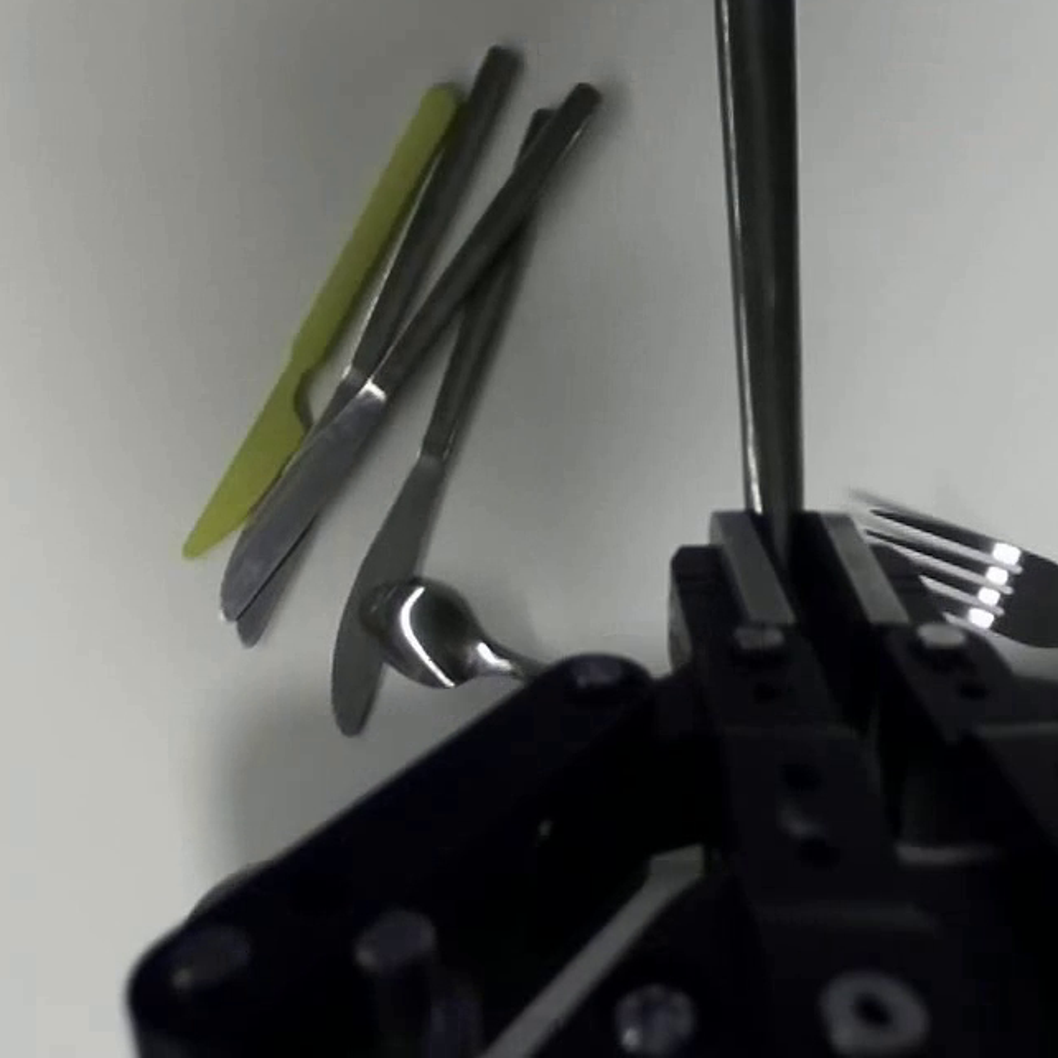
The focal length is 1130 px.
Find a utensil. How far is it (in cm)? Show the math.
Pixel: (337, 442)
Edges: (221, 601), (595, 89)
Size in pixels = sqrt((595 - 221)^2 + (601 - 89)^2) = 634 px
Actual size: about 20.9 cm
Depth = focal length * actual size / size in pixels = 1130 * 20.9 / 634 = 37.3 cm
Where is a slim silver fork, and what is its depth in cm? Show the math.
Pixel: (1004, 585)
Edges: (1013, 640), (1042, 558)
Size in pixels = sqrt((1042 - 1013)^2 + (640 - 558)^2) = 87 px
Actual size: about 2.5 cm
Depth = focal length * actual size / size in pixels = 1130 * 2.5 / 87 = 32.5 cm
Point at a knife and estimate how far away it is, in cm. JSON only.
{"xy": [402, 536], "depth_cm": 36.9}
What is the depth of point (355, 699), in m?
0.38
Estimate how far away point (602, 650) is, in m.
0.35
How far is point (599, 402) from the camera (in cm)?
35.1
